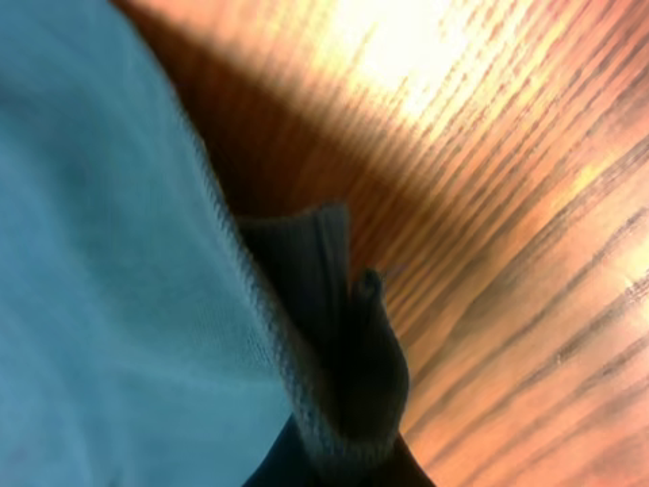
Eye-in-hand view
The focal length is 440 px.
Operator: Is the spot at pixel (x=61, y=30) in front of the spot at pixel (x=513, y=62), as seen from the camera? (Y/N)
Robot: N.
Operator: Is the spot at pixel (x=398, y=452) more distant from the camera than 3.8 centimetres? (Y/N)
Robot: Y.
Operator: In this picture, how far from the camera is the spot at pixel (x=609, y=73) (centimetres)? A rough figure will do. Digits only.
Robot: 8
Operator: how far the spot at pixel (x=609, y=73) from the spot at pixel (x=398, y=452)
(Unit: centimetres) A rough figure will do. Digits only.
Robot: 8
